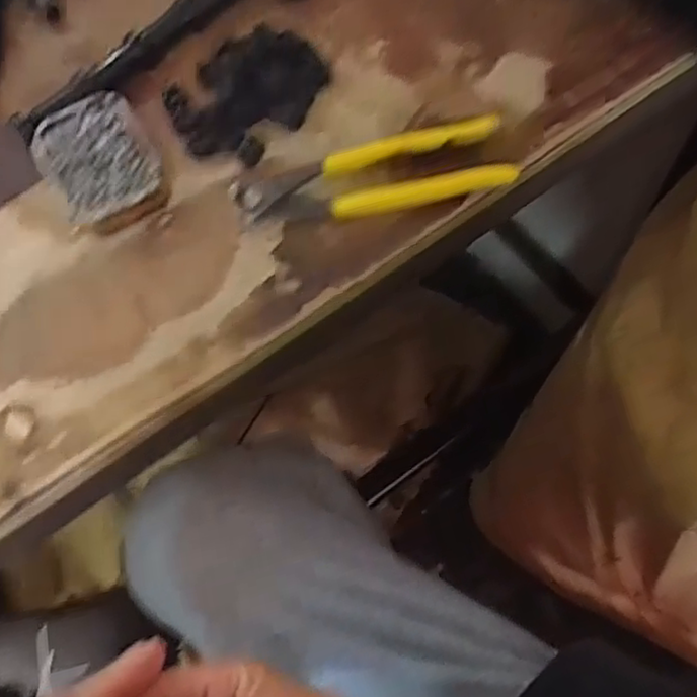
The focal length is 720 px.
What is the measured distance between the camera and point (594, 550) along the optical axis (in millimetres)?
750

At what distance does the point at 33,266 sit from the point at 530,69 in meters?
0.333

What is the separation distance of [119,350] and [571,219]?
650 mm

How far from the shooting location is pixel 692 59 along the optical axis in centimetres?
45.4

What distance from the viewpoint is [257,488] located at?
44.0cm

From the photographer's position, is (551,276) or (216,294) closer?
(216,294)

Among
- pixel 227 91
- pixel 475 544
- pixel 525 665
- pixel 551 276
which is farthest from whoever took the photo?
pixel 475 544

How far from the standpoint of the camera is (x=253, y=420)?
3.607 ft

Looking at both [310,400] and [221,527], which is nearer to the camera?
[221,527]

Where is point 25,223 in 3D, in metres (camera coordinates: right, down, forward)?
(-0.199, -0.077, 0.444)

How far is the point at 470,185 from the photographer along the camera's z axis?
16.58 inches

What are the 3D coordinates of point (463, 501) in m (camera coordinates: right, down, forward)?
(0.173, 0.231, 1.084)

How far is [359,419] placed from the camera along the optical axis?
3.596 feet

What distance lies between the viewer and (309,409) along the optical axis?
1.100 m

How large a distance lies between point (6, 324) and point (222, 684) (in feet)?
0.794

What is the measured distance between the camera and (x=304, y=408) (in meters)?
1.101

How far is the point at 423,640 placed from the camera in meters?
0.409

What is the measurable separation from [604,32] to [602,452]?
0.346 metres

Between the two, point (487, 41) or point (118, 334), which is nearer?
point (118, 334)

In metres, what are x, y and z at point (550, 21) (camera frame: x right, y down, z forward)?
(0.132, -0.214, 0.471)

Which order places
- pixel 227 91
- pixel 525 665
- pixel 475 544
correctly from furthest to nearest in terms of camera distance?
1. pixel 475 544
2. pixel 227 91
3. pixel 525 665

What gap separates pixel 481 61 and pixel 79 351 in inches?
12.23

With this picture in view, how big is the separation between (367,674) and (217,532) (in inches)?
4.62
